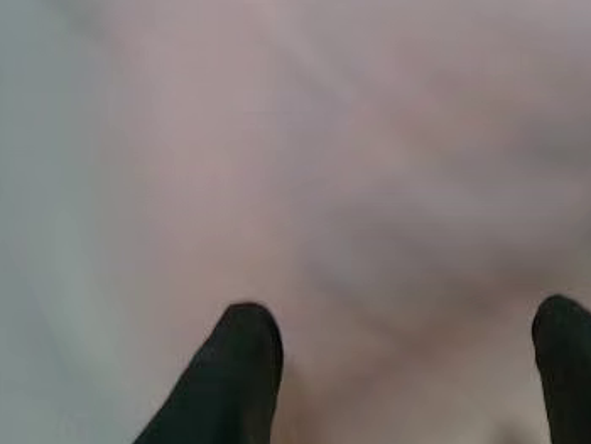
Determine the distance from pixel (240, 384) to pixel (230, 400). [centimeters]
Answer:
Close to 0.4 cm.
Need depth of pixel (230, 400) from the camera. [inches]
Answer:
About 3.0 in.
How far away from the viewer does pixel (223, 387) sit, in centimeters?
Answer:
Looks like 7.8 cm.
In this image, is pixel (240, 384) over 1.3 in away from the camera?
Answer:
Yes.
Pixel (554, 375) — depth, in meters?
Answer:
It's 0.090 m away.
